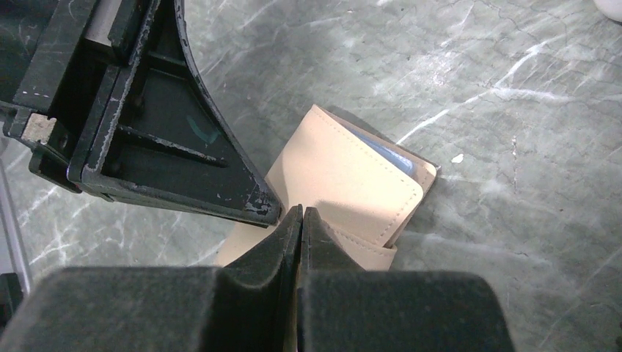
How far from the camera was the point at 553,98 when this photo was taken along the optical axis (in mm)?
133

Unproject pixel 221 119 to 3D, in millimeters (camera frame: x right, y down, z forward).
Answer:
(-45, -26, 151)

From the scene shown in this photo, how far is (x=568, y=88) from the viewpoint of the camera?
0.132 metres

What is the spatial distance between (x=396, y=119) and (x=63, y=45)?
0.464 ft

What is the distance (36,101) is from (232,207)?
0.263 feet

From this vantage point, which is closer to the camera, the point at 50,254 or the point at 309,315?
the point at 309,315

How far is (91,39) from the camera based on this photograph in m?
0.117

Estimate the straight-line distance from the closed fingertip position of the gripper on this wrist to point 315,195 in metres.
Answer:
0.012

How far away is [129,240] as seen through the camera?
0.804ft

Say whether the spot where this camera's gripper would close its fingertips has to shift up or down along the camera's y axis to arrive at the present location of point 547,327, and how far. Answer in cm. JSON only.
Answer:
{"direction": "down", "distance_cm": 4.0}

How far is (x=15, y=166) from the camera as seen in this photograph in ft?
1.197

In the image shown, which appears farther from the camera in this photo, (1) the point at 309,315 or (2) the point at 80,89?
(2) the point at 80,89

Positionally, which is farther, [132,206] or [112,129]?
[132,206]

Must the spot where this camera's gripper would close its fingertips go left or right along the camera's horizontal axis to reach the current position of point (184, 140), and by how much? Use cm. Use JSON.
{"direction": "left", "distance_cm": 5.5}

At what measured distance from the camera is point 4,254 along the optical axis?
1.099 feet

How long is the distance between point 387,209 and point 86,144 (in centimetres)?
12.1

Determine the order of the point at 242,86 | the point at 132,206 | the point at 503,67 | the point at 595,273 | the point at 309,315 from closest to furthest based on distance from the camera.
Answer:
the point at 309,315
the point at 595,273
the point at 503,67
the point at 242,86
the point at 132,206

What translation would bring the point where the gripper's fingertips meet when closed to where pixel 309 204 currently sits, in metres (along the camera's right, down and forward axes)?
(0.002, -0.004, 0.007)

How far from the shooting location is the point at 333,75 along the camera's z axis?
0.611 feet

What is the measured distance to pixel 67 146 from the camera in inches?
4.41

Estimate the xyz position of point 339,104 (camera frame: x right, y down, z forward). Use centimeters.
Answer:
(1.3, -4.0, 18.1)

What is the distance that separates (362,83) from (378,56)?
0.017m

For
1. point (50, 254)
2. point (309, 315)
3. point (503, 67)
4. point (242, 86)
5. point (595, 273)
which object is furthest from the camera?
point (50, 254)

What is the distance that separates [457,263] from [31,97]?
6.76 inches

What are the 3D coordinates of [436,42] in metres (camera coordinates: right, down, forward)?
(0.061, -0.067, 0.161)

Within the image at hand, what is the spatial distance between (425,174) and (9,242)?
0.427 meters

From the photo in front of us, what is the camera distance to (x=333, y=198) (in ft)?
0.492
